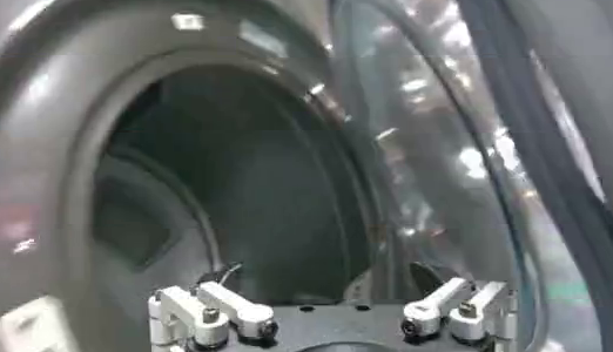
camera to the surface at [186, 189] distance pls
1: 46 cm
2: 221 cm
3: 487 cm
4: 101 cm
4
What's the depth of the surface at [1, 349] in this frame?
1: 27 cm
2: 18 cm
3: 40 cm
1
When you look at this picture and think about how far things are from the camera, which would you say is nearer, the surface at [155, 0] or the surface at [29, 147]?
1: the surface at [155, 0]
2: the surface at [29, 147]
2
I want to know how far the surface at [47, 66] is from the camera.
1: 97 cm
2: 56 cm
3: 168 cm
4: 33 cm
4
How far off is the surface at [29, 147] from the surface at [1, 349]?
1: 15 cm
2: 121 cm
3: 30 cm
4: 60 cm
1
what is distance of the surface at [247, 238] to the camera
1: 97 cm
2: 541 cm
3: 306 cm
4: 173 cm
1
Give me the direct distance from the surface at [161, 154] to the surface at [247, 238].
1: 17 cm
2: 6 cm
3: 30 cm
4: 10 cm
3
